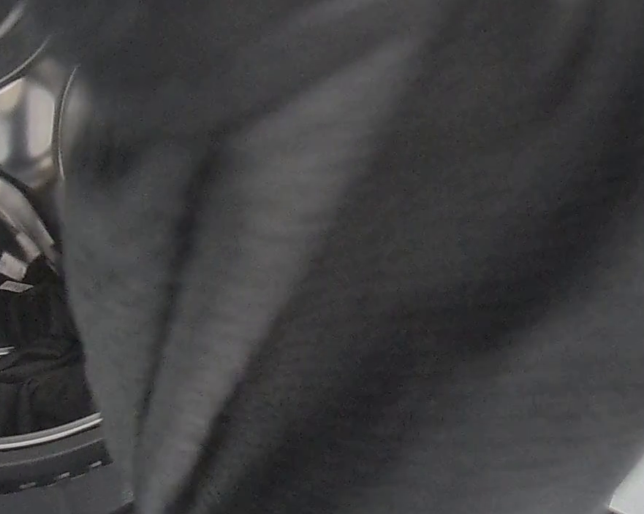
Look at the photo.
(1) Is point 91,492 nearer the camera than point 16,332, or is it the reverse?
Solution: point 91,492
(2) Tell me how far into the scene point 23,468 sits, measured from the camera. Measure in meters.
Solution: 0.154
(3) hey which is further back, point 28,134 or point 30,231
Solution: point 30,231
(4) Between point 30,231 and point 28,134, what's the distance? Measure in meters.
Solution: 0.101
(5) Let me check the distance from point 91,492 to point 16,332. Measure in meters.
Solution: 0.254
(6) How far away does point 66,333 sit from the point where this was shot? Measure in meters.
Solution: 0.312
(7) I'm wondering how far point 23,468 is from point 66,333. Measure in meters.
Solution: 0.179
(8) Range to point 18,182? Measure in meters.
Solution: 0.298
